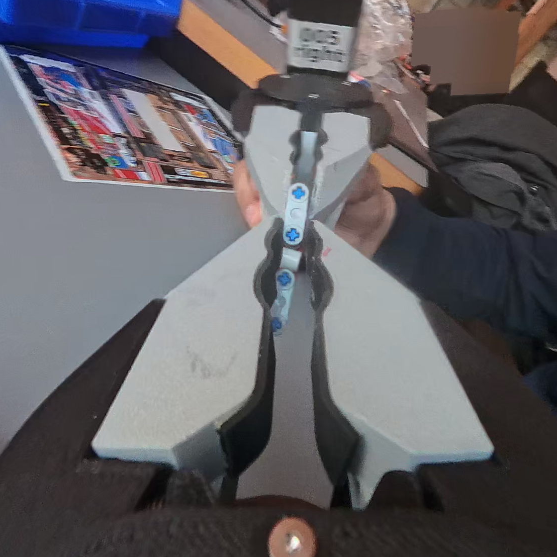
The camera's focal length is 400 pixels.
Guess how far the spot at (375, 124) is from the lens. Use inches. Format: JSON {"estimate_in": 8.5}
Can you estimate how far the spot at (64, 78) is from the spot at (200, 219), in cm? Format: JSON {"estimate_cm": 15.8}
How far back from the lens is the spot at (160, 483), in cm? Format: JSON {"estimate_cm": 6.3}
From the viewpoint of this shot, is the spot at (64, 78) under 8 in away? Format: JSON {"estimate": false}
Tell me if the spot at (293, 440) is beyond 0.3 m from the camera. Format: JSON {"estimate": false}
